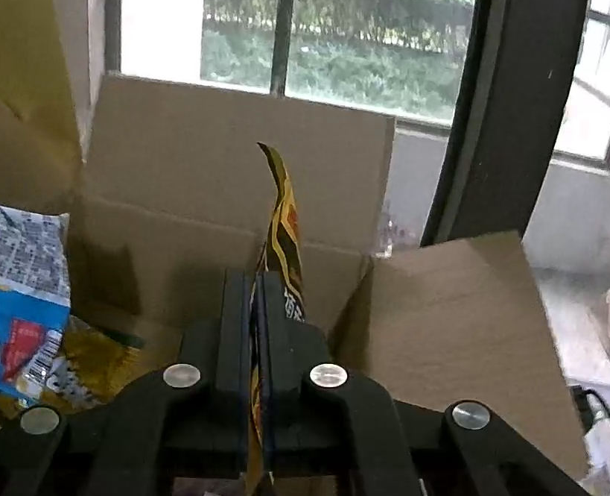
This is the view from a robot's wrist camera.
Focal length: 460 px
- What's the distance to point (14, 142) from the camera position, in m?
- Roughly 0.323 m from the viewpoint.
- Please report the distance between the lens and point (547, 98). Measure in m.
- It's about 0.279 m away.
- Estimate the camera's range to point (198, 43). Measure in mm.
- Maybe 1665 mm.
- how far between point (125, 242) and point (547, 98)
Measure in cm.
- Straight line: 36.7 cm.
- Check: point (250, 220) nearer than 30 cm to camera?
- No
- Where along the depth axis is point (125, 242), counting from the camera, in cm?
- Depth: 39.4 cm.
